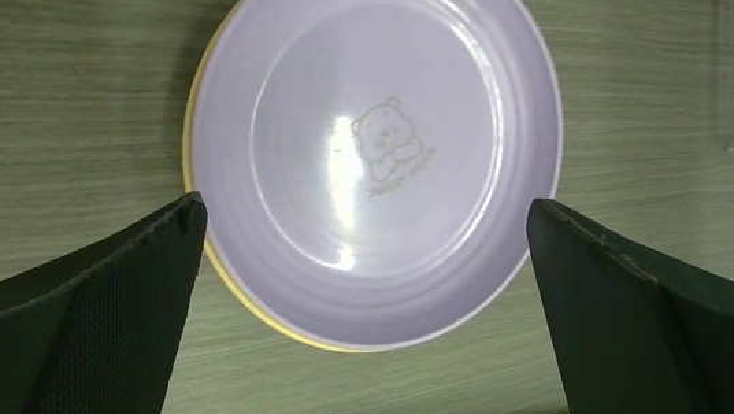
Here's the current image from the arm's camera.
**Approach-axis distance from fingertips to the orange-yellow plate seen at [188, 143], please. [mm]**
55 millimeters

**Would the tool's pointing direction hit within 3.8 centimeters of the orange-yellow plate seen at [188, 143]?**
no

